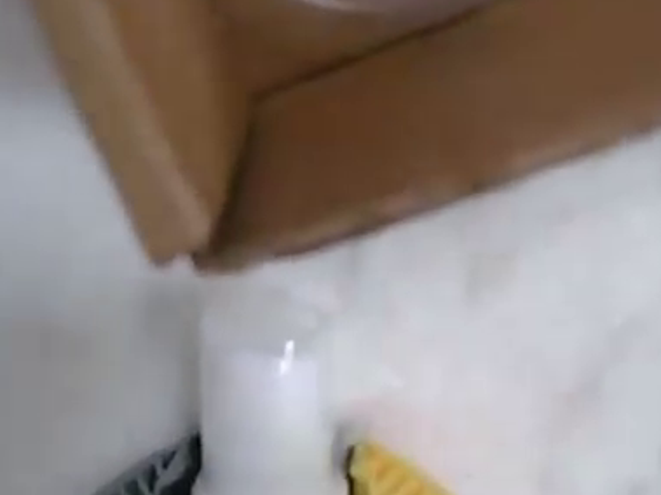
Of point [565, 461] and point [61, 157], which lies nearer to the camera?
Point [61, 157]

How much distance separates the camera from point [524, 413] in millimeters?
About 133 mm

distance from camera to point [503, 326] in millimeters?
About 126 mm

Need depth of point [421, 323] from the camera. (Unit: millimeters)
About 125 mm

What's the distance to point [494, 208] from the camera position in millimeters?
About 118 mm

